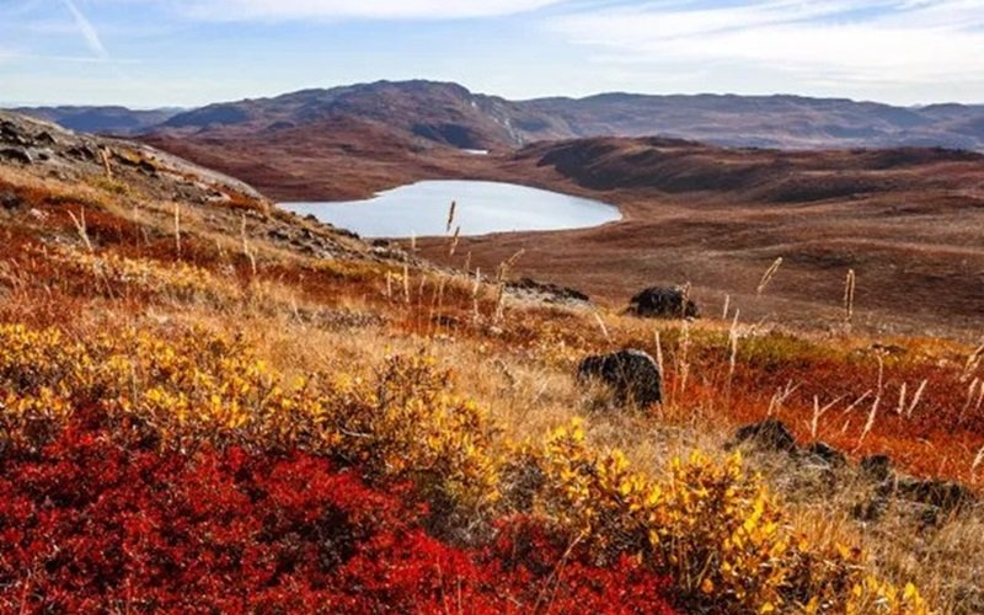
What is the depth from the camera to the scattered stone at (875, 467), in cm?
768.4
